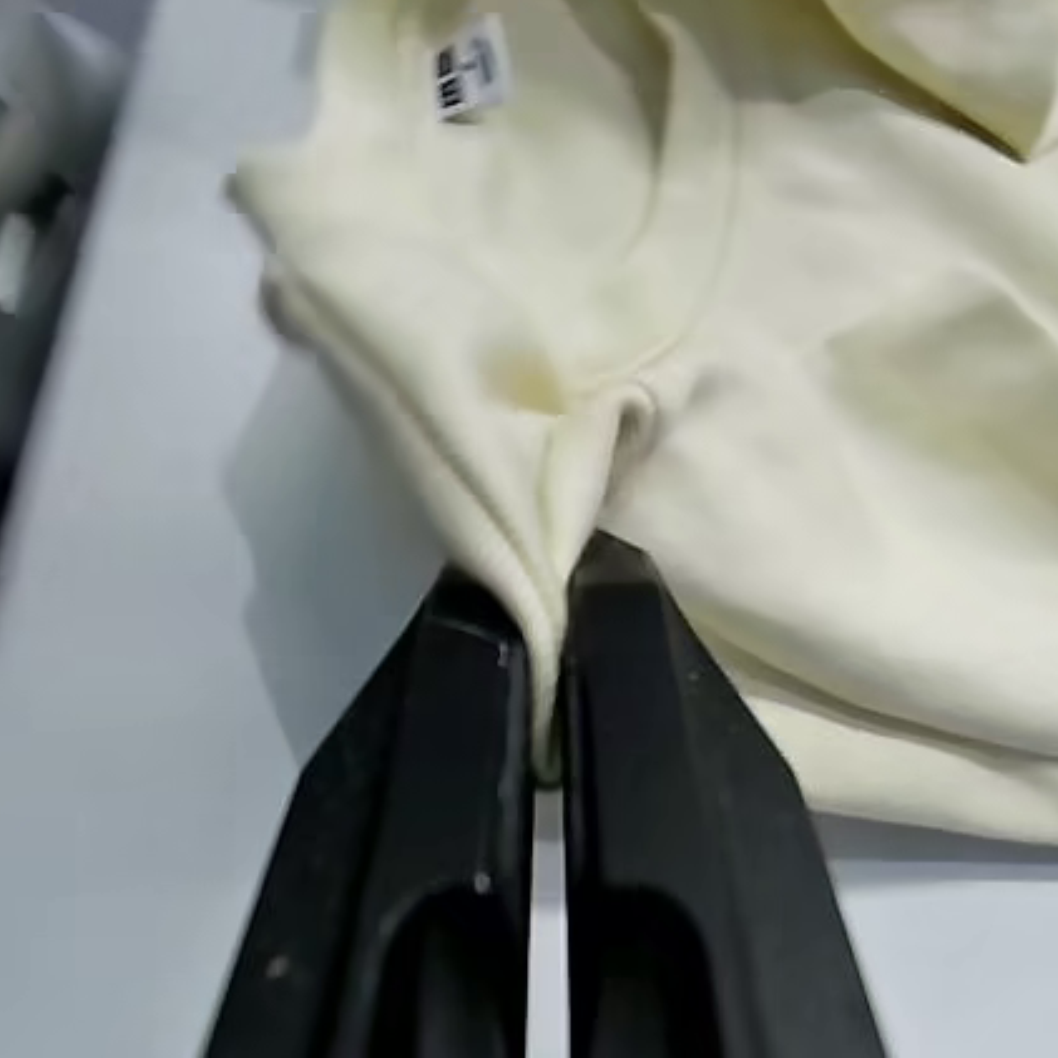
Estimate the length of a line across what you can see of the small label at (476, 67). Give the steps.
Actual span: about 1.4 cm
Opposite edges: (433, 67), (508, 67)
Span in pixels = 508 - 433 = 75 px
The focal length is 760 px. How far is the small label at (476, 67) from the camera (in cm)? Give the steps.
Depth = focal length * actual span / span in pixels = 760 * 1.4 / 75 = 14.2 cm
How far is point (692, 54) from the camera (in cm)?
15.3
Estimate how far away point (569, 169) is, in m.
0.14
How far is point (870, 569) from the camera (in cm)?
11.8
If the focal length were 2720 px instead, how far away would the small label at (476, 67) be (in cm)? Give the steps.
Depth = focal length * actual span / span in pixels = 2720 * 1.4 / 75 = 50.8 cm
